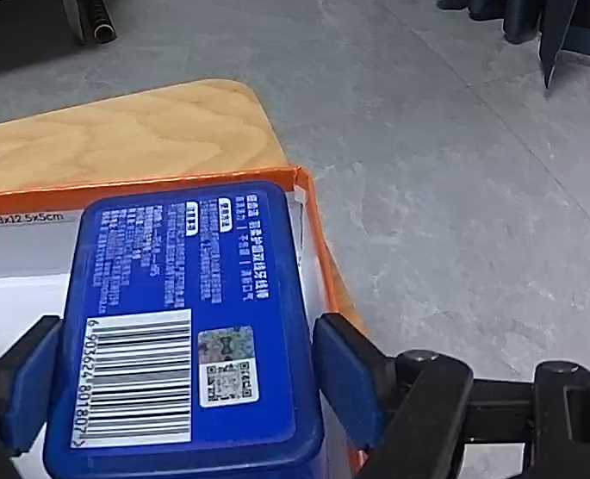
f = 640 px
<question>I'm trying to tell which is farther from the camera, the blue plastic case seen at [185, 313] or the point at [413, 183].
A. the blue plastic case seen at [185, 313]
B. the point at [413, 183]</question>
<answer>B. the point at [413, 183]</answer>
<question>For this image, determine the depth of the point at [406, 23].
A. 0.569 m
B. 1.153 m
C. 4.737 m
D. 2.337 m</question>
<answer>B. 1.153 m</answer>
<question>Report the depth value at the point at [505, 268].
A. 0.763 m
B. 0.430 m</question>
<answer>A. 0.763 m</answer>
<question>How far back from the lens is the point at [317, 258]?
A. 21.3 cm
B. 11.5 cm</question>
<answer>A. 21.3 cm</answer>
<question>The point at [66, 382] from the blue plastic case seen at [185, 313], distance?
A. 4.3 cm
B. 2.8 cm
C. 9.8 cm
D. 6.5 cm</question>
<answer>B. 2.8 cm</answer>
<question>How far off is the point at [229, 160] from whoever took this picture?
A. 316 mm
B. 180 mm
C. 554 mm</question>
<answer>A. 316 mm</answer>
